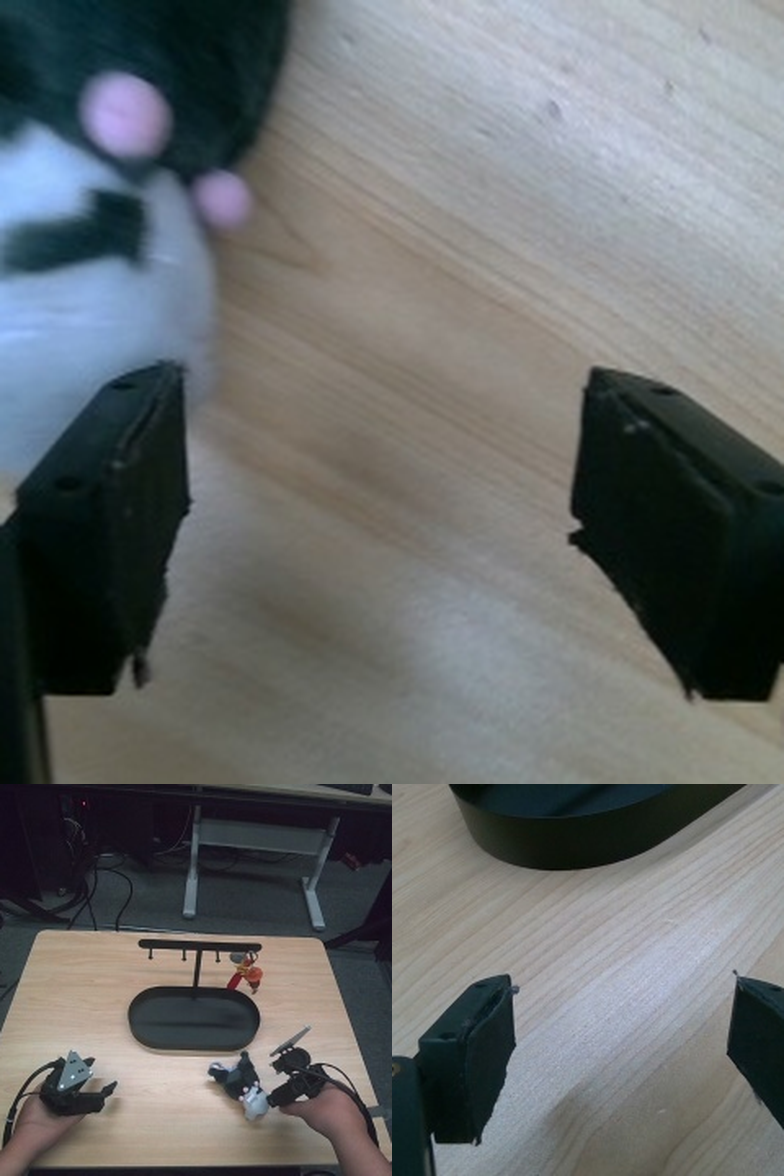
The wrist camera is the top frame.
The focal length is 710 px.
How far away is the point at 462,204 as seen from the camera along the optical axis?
0.456 ft

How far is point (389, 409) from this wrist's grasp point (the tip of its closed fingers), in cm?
3.1

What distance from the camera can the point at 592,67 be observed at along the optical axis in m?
0.14

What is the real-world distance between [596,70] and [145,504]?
0.12m

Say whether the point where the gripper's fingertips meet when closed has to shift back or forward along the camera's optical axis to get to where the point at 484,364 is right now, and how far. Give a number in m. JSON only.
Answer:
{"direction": "forward", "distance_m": 0.032}

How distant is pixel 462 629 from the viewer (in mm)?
152

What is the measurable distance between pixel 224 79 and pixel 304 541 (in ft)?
0.30

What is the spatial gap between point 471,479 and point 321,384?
3.6 centimetres

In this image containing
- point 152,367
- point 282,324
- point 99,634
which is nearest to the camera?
point 99,634

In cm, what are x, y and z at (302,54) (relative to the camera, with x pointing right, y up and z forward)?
(-1.7, 6.3, 13.1)

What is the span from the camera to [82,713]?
14.5cm

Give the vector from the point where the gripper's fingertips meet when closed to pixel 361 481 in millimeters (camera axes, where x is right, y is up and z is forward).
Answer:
(-4, -12, 32)

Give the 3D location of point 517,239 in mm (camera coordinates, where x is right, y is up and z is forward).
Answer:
(24, 30, 141)

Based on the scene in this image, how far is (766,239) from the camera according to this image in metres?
0.15

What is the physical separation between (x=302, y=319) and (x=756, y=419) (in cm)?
9.5

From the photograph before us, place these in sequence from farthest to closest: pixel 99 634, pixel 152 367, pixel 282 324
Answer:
1. pixel 282 324
2. pixel 152 367
3. pixel 99 634

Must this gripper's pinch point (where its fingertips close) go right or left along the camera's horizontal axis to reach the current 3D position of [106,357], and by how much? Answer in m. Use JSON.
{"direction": "left", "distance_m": 0.033}

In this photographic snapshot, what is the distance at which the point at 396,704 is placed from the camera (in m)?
0.15

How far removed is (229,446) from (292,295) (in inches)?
1.28

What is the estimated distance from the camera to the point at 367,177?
13.6 cm

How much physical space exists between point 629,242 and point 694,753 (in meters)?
0.11

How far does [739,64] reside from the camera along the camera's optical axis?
14.1 cm

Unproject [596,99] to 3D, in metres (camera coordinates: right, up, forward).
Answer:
(0.038, 0.056, 0.139)

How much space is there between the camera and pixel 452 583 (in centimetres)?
15.0

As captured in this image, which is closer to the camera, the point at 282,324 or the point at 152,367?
the point at 152,367

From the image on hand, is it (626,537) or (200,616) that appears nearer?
(626,537)

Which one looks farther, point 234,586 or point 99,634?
point 234,586
